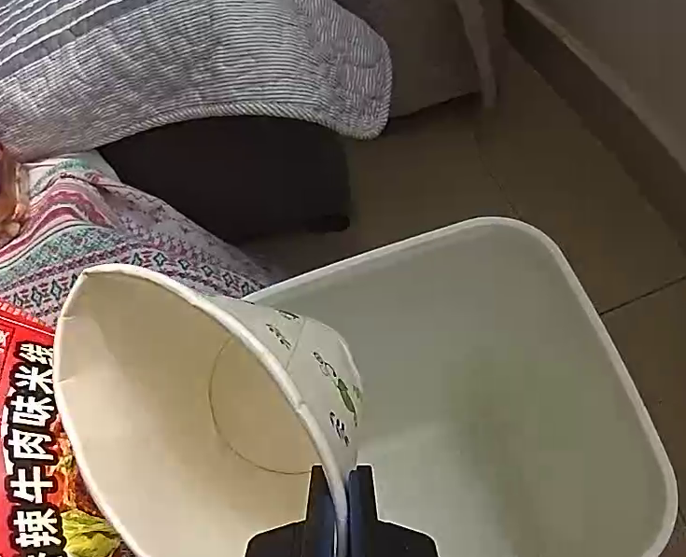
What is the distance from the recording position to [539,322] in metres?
0.357

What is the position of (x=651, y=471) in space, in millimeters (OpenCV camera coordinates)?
(157, 93, 248)

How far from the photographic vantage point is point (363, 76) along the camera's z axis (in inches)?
19.07

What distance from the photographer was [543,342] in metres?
0.360

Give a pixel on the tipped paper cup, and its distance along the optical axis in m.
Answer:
(196, 407), 0.154 m

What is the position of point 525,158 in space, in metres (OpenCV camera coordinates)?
(0.235, -0.160, 0.712)

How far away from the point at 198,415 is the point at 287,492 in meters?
0.033

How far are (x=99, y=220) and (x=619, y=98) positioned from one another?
23.08 inches

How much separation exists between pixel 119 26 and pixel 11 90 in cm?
11.8

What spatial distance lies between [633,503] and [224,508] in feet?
0.766

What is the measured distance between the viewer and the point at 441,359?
42.8 cm

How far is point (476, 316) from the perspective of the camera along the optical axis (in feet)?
1.288

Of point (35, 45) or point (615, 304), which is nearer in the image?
point (35, 45)

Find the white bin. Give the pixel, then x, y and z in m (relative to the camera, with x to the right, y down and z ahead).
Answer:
[625, 407], at (0.148, 0.064, 0.269)

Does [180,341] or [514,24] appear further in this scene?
[514,24]

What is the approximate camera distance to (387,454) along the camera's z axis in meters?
0.474

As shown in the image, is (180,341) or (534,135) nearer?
(180,341)

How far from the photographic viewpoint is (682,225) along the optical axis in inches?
22.86

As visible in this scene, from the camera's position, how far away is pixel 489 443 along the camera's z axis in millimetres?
456
